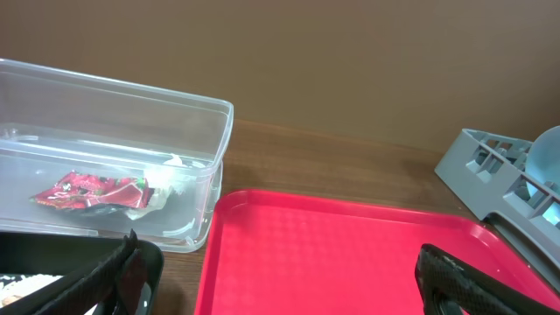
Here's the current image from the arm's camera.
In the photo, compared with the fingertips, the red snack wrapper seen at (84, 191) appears higher.
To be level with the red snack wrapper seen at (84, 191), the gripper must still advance 16.1 cm.
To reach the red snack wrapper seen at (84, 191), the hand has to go left.
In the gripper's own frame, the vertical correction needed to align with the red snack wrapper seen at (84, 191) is 7.7 cm down.
